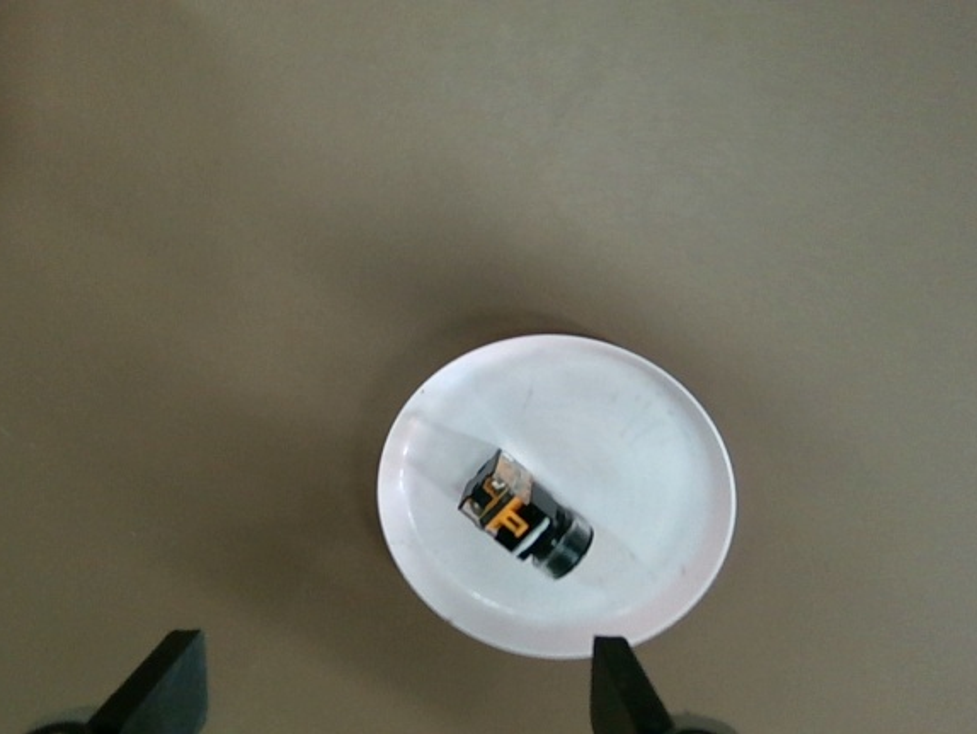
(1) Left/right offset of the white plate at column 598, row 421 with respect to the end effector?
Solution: Measured left/right from the fingertips, the white plate at column 598, row 421 sits 0.091 m to the right.
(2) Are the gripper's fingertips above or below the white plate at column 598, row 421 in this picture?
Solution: In the picture, the gripper's fingertips are below the white plate at column 598, row 421.
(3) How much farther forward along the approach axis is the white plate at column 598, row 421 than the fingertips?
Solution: The along-axis distance from the fingertips to the white plate at column 598, row 421 works out to 0.184 m.
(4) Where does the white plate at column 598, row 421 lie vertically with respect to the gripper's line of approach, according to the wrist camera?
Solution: The up/down offset of the white plate at column 598, row 421 from the tool axis, in the gripper's frame, is 0.034 m up.
